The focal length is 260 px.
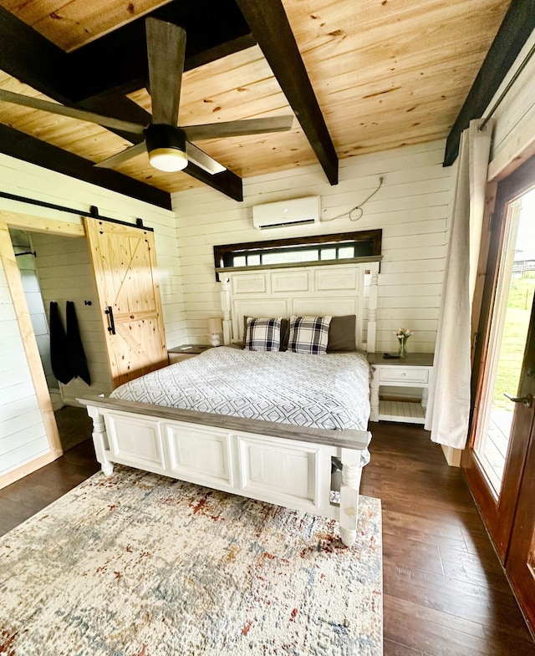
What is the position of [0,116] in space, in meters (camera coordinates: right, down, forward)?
(-1.94, -1.54, 1.91)

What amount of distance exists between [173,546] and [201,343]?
2.74 m

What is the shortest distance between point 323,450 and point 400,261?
7.45 ft

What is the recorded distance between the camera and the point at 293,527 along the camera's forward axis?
1.60 metres

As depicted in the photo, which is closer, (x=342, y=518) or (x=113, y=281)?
(x=342, y=518)

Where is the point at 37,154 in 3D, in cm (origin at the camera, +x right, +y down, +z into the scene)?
(-197, -149, 224)

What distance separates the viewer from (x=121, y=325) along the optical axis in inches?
117

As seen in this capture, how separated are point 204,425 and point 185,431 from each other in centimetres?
17

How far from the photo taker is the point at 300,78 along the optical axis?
153 cm

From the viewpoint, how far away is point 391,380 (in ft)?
8.50

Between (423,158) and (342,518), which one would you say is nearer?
(342,518)

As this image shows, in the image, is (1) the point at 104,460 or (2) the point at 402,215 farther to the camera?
(2) the point at 402,215

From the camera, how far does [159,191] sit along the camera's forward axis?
3.52 meters

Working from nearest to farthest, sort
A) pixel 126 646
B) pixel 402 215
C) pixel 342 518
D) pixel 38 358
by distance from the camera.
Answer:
pixel 126 646, pixel 342 518, pixel 38 358, pixel 402 215

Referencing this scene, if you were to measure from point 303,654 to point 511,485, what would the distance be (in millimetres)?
1223

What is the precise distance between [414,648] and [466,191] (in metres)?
2.39

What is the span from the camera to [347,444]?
1325 millimetres

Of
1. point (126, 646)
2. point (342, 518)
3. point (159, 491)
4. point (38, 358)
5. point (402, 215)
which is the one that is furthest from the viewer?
point (402, 215)

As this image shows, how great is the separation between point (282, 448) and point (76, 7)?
2416mm

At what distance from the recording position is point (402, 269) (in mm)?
2826

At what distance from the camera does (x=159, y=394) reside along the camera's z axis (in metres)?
1.87

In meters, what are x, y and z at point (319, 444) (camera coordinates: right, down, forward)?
(0.28, 0.62, 1.41)

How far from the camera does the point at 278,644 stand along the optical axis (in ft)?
3.49
